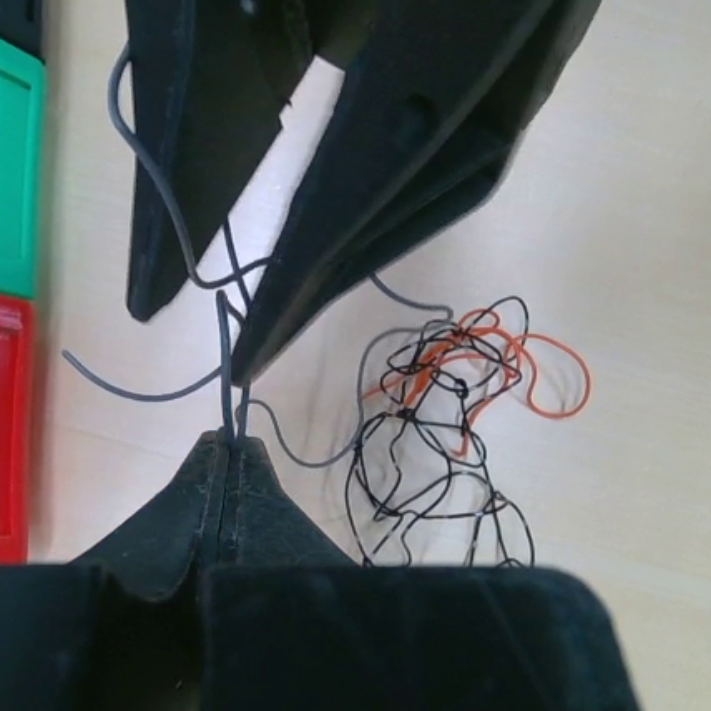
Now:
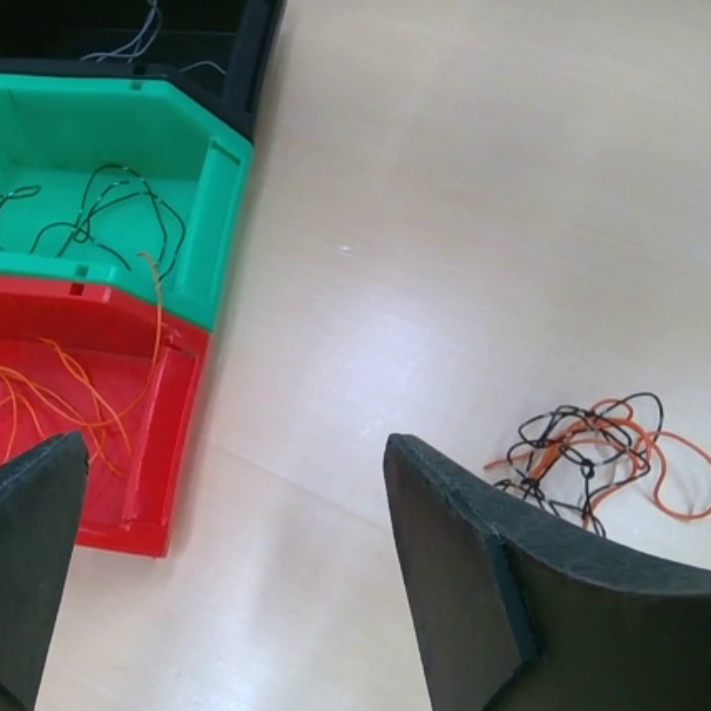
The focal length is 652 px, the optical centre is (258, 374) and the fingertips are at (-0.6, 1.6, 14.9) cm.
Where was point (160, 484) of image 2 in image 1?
[1, 489]
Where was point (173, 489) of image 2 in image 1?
[20, 488]
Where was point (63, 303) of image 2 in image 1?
out of view
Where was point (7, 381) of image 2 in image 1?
out of view
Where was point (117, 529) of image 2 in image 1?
out of view
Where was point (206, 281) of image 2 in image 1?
[14, 240]
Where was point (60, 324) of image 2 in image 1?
out of view
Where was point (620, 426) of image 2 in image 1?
[488, 335]
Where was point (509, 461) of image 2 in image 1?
[382, 389]
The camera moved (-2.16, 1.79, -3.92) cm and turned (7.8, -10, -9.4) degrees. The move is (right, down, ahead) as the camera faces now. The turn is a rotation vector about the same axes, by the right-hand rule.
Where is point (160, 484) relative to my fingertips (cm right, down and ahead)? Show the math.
Same point in image 1: (1, 489)
Lens distortion: small
Corrected for the turn = (1, 489) rotated by (-7.8, 10, 9.4) degrees = (98, 540)
Disparity in x = 98 - 160 = -62 px
Pixels from centre = 98 - 258 = -160 px
Depth = (focal length * move right - pixels from centre * move ahead) / disparity = (652 * (-2.16) - (-160) * (-3.92)) / (-62) = (-1408.32 - 627.2) / (-62) = -2035.52 / (-62) = 32.8 cm
Right of the camera = (x - centre x) * depth / focal length = (160 - 258) * 32.8 / 652 = -4.9 cm
Down from the camera = (y - centre y) * depth / focal length = (484 - 374) * 32.8 / 652 = 5.5 cm
Offset = (right, down, depth) - fingertips = (-4.9, 5.5, 32.8) - (-0.6, 1.6, 14.9) = (-4.3, 3.9, 17.9) cm
Would closing now pinch that exact spot? no
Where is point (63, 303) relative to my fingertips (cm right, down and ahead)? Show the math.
Same point in image 1: out of view, so can't triangulate
Depth by eye ~ 32.2 cm
Right of the camera = (x - centre x) * depth / focal length = (63 - 258) * 32.2 / 652 = -9.6 cm
Down from the camera = (y - centre y) * depth / focal length = (303 - 374) * 32.2 / 652 = -3.5 cm
Offset = (right, down, depth) - fingertips = (-9.6, -3.5, 32.2) - (-0.6, 1.6, 14.9) = (-9.0, -5.1, 17.3) cm
Would closing now pinch that exact spot? no
